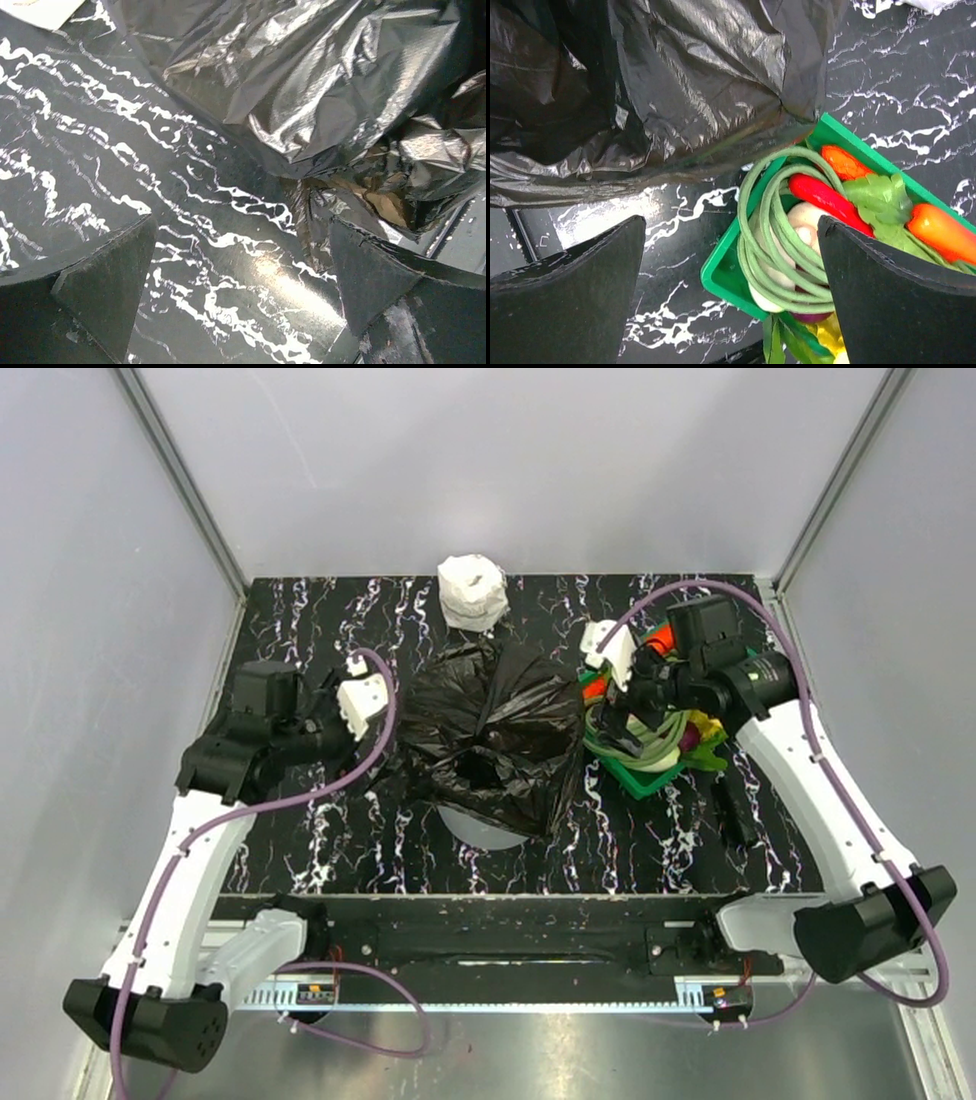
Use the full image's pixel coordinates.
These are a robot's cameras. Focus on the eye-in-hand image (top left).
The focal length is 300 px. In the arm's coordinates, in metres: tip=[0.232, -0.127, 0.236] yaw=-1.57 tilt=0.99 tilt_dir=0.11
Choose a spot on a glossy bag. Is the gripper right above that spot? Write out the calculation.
Glossy bag: at (319, 84)
Where the gripper would land: (270, 220)
Offset right in the image ≈ 0.034 m
Offset up in the image ≈ 0.046 m
Image right, in the arm's axes = (cos(yaw), sin(yaw)) = (cos(-1.57), sin(-1.57)) = (0.001, -1.000)
Image up, in the arm's axes = (-sin(yaw), cos(yaw)) = (1.000, 0.001)
Move = offset right · image right + offset up · image up = 0.034 · (0.001, -1.000) + 0.046 · (1.000, 0.001) = (0.046, -0.034) m
Goal = tip + move = (0.232, -0.127) + (0.046, -0.034) = (0.278, -0.161) m
Distance to move = √(0.046² + (-0.034)²) = 0.057 m
Lined up (within 0.02 m)? 0.057 ≥ 0.02, so no
